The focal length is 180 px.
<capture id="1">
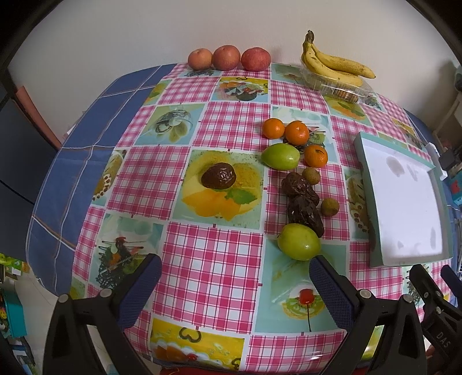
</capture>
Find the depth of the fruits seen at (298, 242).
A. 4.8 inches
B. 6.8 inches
B

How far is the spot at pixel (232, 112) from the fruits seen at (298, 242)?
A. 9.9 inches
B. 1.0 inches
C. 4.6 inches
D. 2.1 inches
A

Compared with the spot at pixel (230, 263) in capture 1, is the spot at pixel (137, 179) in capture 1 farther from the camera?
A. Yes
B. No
A

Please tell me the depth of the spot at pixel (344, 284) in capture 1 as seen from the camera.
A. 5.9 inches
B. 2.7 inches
B

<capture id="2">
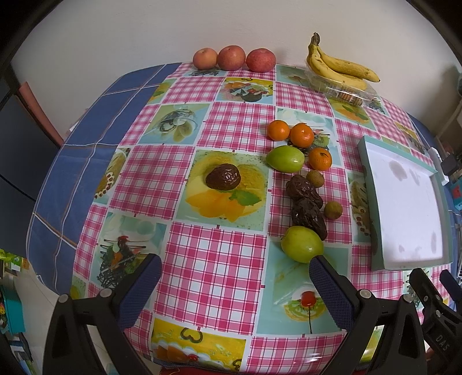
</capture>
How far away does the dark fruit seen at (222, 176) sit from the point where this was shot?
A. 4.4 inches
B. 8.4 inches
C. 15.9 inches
B

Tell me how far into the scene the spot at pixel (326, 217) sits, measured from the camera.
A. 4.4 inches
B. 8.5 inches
B

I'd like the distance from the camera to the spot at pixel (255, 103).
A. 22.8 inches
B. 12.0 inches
B

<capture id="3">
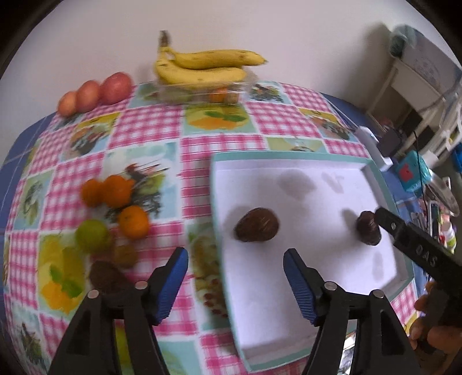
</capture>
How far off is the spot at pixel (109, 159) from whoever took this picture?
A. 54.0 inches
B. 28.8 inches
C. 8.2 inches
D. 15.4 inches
C

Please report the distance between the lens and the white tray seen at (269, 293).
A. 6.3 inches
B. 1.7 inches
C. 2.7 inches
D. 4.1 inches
A

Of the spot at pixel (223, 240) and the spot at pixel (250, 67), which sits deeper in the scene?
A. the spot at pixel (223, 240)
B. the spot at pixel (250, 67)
B

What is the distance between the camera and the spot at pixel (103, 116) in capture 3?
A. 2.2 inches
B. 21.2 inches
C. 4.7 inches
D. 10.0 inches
D

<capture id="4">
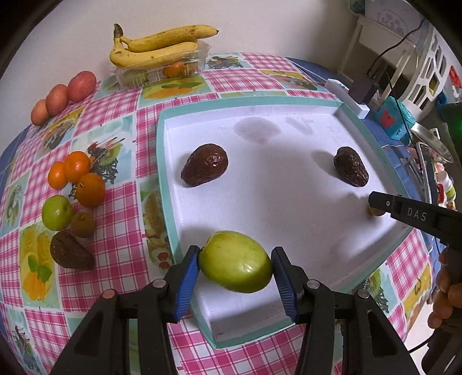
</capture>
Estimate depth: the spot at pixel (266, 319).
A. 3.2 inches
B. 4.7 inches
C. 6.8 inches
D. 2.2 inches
B

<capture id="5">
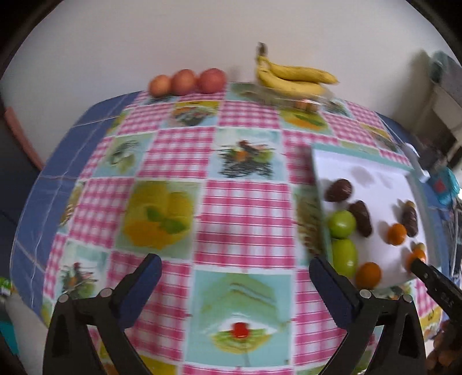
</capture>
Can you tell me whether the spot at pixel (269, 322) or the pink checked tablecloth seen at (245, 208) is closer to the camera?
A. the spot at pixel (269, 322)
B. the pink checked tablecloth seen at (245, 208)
A

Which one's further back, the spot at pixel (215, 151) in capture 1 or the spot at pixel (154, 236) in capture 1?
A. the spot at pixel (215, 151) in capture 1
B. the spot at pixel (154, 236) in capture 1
A

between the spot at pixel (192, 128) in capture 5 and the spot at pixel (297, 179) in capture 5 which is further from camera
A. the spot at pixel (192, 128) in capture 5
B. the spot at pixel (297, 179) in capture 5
A

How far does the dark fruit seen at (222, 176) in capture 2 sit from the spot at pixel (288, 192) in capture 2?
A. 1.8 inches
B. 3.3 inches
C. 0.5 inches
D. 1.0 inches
B

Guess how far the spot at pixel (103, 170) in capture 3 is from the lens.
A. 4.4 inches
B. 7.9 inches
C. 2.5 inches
B

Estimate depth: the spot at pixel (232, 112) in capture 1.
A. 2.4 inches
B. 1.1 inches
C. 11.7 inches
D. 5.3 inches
C

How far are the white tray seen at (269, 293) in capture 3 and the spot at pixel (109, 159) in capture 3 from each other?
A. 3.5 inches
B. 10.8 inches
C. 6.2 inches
B

